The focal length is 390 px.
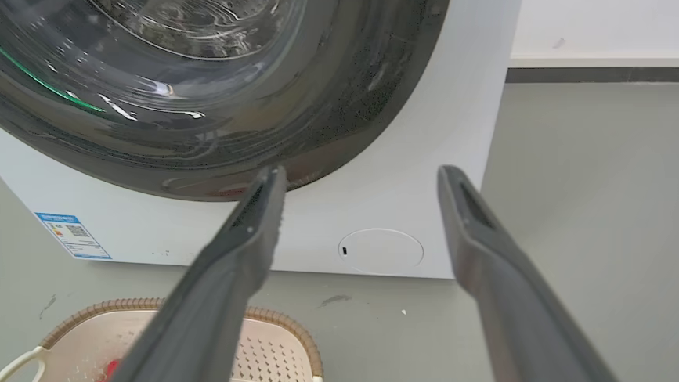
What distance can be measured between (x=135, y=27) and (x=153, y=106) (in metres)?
0.084

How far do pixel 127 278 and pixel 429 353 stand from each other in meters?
0.492

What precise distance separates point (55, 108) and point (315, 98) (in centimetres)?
27.5

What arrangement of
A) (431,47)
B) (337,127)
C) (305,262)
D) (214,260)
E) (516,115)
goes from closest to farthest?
(214,260) → (431,47) → (337,127) → (305,262) → (516,115)

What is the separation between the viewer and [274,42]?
13.17 inches

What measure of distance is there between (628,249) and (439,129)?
0.416 metres

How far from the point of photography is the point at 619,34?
743 mm

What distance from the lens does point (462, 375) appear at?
1.585 ft

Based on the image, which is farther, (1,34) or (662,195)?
(662,195)

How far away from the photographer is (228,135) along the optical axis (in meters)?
0.387

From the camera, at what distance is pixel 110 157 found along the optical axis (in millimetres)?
422

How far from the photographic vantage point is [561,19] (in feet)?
2.455

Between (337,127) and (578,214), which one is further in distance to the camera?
(578,214)

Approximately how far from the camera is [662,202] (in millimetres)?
612

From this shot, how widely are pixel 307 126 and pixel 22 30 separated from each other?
0.288 meters

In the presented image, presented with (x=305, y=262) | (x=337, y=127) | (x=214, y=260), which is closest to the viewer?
(x=214, y=260)

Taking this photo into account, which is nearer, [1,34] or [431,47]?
[431,47]

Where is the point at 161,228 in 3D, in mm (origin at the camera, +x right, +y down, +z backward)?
(-257, 53, -573)

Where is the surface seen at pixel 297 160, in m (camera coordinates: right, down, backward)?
(-0.041, -0.029, -0.373)

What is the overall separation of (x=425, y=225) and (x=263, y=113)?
237 millimetres

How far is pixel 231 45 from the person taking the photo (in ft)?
1.237

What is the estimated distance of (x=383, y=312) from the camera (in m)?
0.554

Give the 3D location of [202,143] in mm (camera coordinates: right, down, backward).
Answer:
(-141, -49, -399)
